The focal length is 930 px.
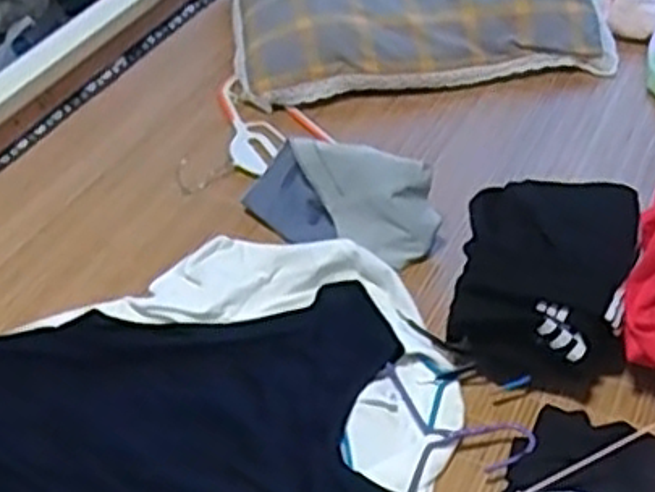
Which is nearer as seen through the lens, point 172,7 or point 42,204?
point 42,204

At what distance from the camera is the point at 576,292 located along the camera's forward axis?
866 mm

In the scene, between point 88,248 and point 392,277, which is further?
point 88,248

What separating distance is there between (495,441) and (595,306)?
0.160 meters

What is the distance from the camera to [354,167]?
3.390ft

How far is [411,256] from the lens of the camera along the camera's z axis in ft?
3.409

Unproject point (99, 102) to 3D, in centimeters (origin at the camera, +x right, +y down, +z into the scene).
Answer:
(-30.5, -19.2, 131.5)

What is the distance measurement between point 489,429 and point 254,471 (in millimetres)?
218

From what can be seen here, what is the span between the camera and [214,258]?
1052 mm

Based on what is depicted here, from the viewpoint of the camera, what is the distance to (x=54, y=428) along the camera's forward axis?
0.892 meters

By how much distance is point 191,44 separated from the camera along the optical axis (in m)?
1.408

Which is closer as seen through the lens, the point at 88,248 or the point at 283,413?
the point at 283,413

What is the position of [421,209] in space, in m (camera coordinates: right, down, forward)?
(0.105, -0.041, 1.036)

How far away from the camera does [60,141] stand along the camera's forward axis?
1.246 metres

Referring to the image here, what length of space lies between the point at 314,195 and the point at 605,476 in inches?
18.32

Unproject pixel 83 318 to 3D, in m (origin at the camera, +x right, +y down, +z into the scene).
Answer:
(-0.251, 0.076, 0.992)

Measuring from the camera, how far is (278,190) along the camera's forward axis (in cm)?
108.4

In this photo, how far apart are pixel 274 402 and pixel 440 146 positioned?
0.468 m

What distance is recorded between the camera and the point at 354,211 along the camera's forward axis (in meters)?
1.036

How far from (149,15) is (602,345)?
2.926 feet

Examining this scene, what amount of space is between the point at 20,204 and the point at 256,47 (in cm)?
37.5

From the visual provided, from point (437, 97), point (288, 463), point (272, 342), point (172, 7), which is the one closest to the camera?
point (288, 463)

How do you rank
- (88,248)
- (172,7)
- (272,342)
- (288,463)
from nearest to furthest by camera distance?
(288,463)
(272,342)
(88,248)
(172,7)
